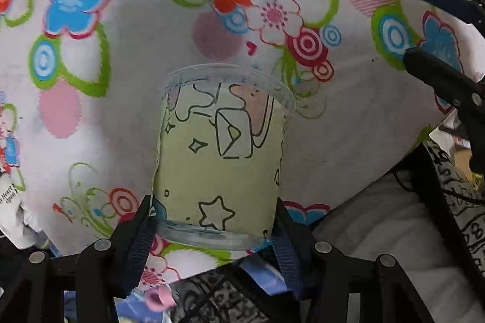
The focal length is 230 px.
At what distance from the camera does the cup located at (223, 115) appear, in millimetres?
around 92 millimetres
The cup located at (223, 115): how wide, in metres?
around 0.054 metres
